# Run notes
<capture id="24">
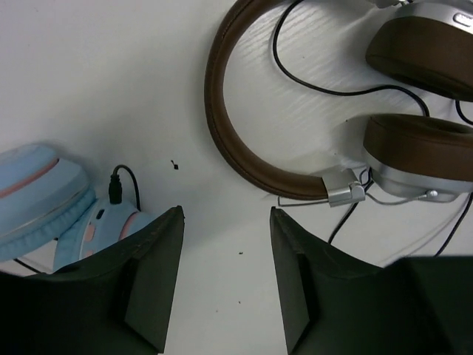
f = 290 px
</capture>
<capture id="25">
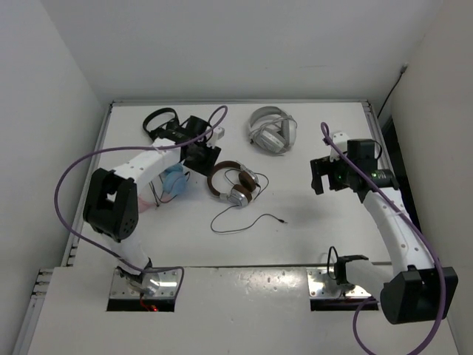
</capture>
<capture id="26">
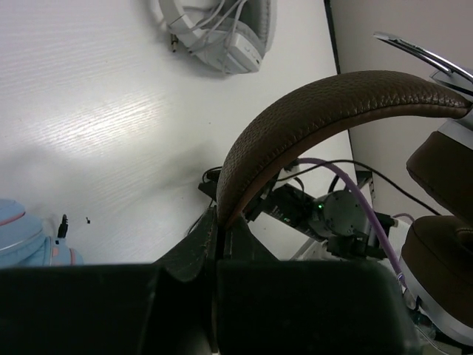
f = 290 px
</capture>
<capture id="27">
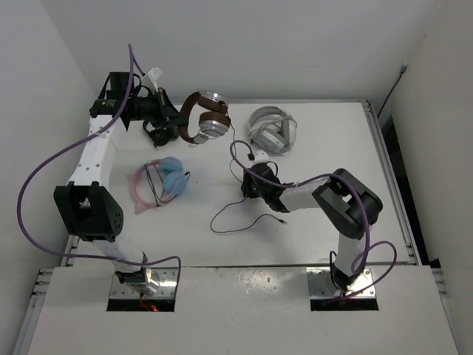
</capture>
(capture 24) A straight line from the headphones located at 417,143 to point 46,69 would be 24.8 cm long.
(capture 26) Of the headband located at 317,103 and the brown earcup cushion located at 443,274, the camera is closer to the headband.
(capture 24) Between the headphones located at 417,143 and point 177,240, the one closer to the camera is point 177,240.
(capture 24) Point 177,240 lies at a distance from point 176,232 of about 0.5 cm.
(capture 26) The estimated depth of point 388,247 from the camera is 38.7 cm.
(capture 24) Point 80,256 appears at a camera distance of 17.9 cm.
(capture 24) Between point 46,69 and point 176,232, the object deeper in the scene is point 46,69.
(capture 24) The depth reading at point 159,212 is 24.9 cm.
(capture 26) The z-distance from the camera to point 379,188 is 95.2 cm.
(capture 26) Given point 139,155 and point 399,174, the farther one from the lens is point 399,174.
